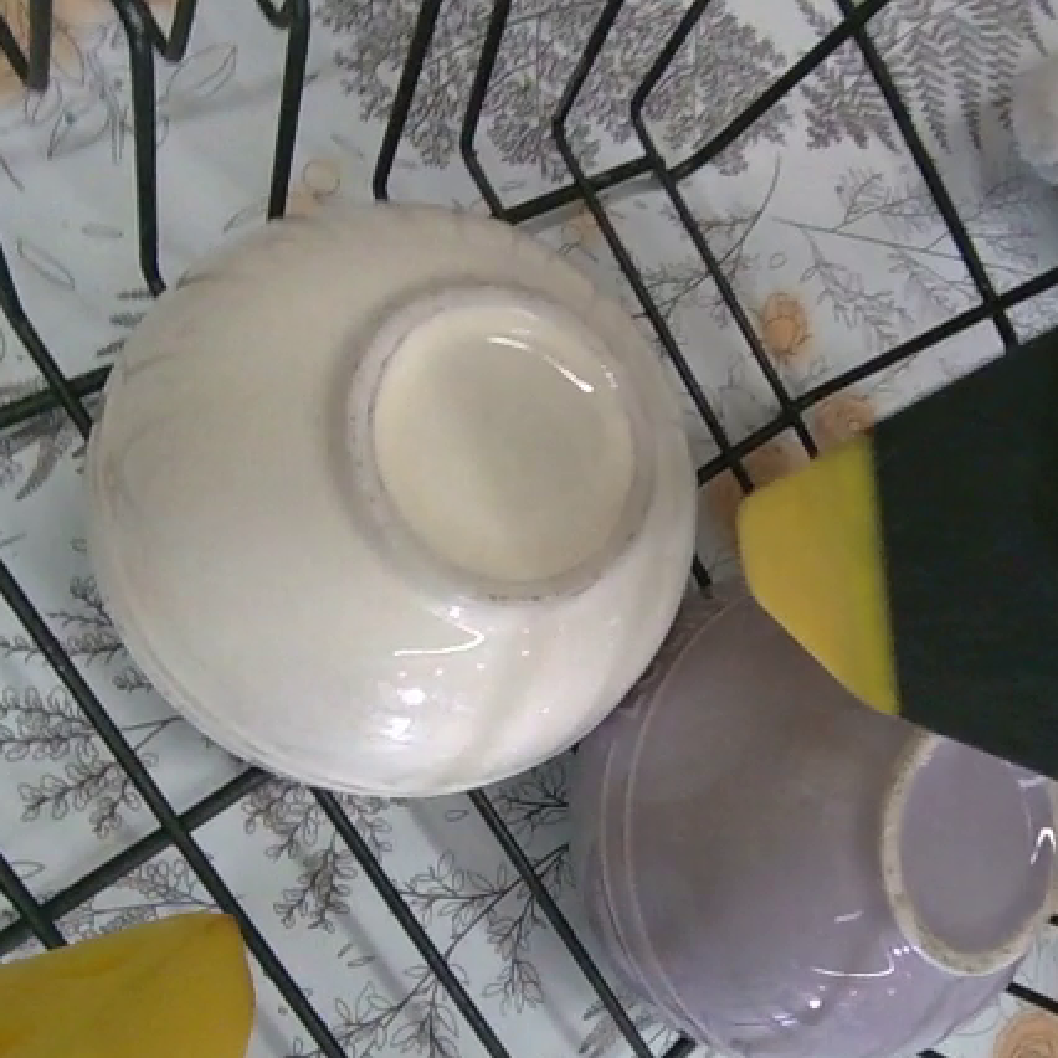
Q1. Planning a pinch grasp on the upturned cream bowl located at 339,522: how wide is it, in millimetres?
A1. Something like 103 millimetres.

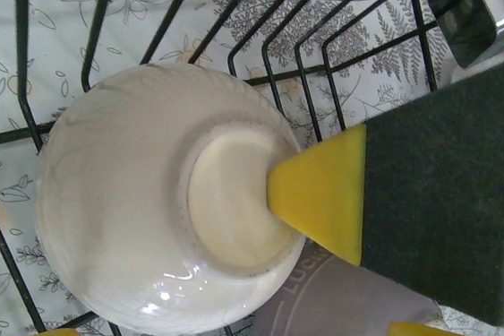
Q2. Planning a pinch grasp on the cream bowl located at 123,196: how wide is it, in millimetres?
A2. Something like 74 millimetres.

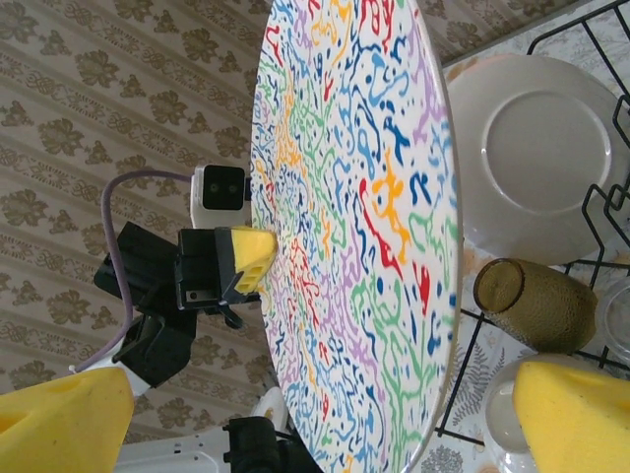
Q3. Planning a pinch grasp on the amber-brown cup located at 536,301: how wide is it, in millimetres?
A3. Something like 65 millimetres.

